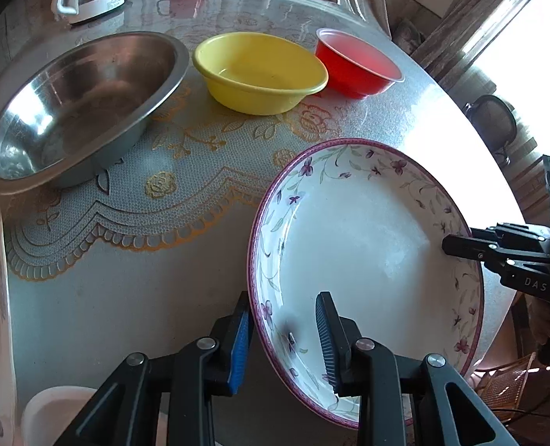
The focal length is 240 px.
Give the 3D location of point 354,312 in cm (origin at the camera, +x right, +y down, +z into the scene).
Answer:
(5.1, 5.7, 14.0)

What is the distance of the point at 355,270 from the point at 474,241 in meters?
0.11

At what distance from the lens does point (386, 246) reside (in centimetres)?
16.7

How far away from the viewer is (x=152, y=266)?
0.12 metres

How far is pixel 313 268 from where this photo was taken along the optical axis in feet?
0.48

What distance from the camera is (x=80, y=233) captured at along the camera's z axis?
0.12 metres

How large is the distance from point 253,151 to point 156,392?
0.16 metres

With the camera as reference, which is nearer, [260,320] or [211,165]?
[260,320]

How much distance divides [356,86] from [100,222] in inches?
10.37

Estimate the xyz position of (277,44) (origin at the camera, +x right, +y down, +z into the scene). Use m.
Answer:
(0.000, -0.179, 0.191)

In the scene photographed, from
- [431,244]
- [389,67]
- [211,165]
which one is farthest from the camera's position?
[389,67]

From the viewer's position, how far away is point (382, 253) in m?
0.16

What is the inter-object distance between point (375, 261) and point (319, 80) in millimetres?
153

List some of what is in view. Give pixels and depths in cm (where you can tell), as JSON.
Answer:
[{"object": "steel bowl", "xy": [80, 107]}, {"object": "table", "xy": [131, 274], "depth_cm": 11.7}, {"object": "red bowl", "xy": [356, 67], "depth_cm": 19.0}, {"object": "yellow bowl", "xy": [260, 72], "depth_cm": 20.8}, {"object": "flowered plate", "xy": [365, 244], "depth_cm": 16.3}]

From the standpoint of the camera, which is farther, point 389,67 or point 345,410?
point 389,67

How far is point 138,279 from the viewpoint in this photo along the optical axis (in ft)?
0.38

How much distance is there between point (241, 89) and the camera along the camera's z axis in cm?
14.6

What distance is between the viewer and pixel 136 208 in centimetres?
13.2
